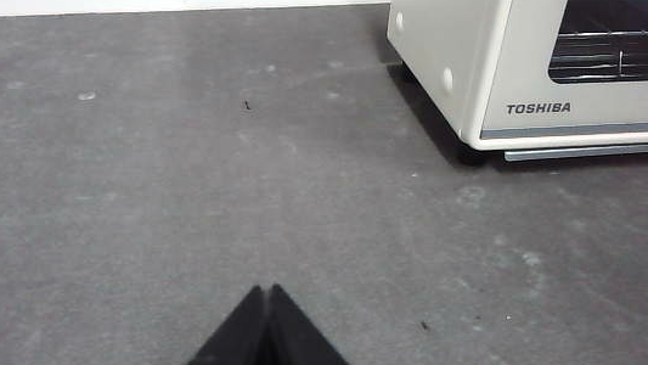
horizontal and vertical fingertip correction for the oven (millimetres):
144 to the right; 45 up
